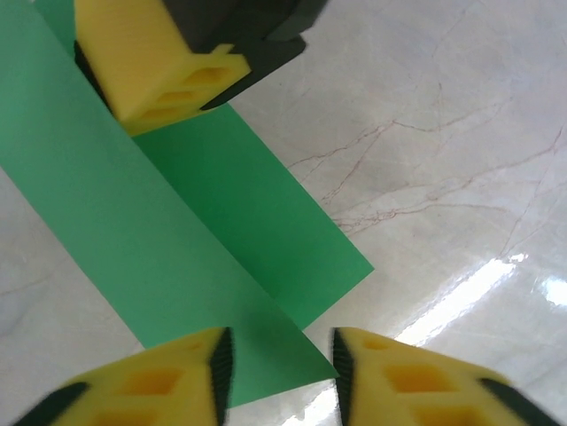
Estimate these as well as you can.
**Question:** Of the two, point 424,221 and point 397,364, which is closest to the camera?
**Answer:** Point 397,364 is closest.

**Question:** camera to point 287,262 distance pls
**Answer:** 14.4 centimetres, roughly.

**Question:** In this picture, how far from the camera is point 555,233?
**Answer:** Roughly 13.6 centimetres from the viewpoint.

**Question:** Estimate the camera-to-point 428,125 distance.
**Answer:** Approximately 14.2 centimetres.

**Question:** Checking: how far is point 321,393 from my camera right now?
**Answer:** Looks like 14.2 centimetres.

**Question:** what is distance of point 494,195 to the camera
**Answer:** Looks like 13.9 centimetres.

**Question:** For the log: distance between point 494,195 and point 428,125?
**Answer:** I get 3.9 centimetres.

